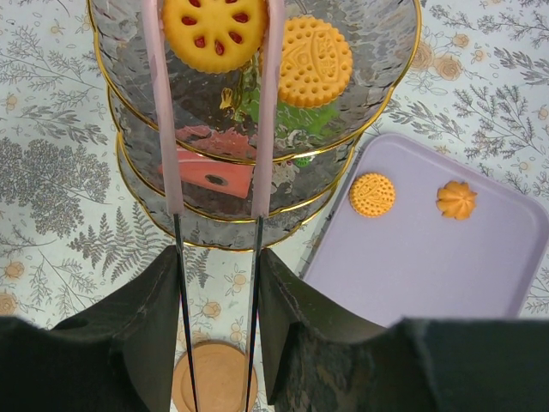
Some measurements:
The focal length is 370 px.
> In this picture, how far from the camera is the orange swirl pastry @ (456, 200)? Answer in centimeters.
I'd say 40.0 cm.
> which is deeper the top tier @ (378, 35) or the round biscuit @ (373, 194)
It would be the round biscuit.
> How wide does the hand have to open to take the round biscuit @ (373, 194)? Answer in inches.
About 2.0 in, judging by the image.
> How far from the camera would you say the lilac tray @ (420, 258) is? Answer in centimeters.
About 40.5 cm from the camera.
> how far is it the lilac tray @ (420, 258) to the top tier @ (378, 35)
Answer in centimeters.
~29.7 cm
